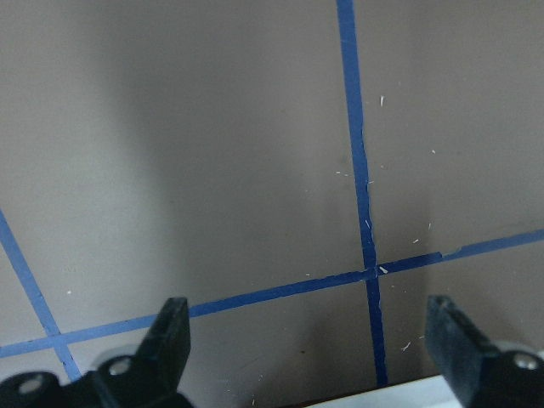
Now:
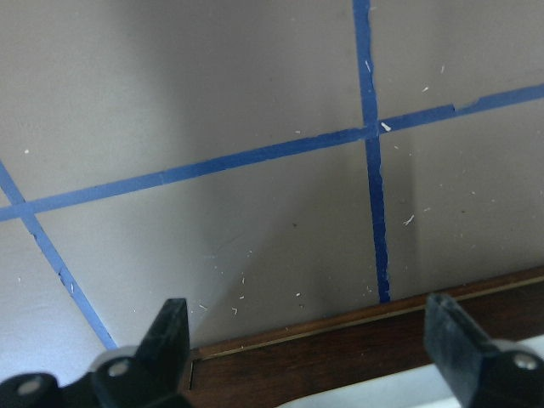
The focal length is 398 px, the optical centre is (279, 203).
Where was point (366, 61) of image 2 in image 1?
[366, 220]
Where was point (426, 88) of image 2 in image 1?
[416, 240]
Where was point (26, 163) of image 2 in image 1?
[67, 302]
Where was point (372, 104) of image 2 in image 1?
[372, 252]
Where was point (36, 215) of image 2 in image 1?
[69, 345]
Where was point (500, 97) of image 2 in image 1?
[479, 246]
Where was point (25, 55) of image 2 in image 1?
[81, 217]
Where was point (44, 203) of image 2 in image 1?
[77, 335]
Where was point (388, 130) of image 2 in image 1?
[386, 272]
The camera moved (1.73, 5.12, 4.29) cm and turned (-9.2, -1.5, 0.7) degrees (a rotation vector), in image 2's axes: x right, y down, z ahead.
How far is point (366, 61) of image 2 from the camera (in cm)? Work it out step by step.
Same point in image 1: (366, 220)
Lens distortion: small
Without the rotation = (366, 220) rotated by (9.2, 1.5, -0.7) degrees = (377, 155)
Parallax in y = 155 − 61 = 94 px
Pixels from centre = 155 − 203 = -48 px
Depth = (focal length × move down − pixels from centre × move ahead) ÷ parallax = (398 × 5.12 − (-48) × 4.29) ÷ 94 = (2037.76 − (-205.92)) ÷ 94 = 2243.68 ÷ 94 = 23.9 cm
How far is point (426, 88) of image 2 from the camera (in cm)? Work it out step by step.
Same point in image 1: (416, 240)
Lens distortion: small
Without the rotation = (416, 240) rotated by (9.2, 1.5, -0.7) degrees = (428, 174)
Parallax in y = 174 − 88 = 86 px
Pixels from centre = 174 − 203 = -29 px
Depth = (focal length × move down − pixels from centre × move ahead) ÷ parallax = (398 × 5.12 − (-29) × 4.29) ÷ 86 = (2037.76 − (-124.41)) ÷ 86 = 2162.17 ÷ 86 = 25.1 cm
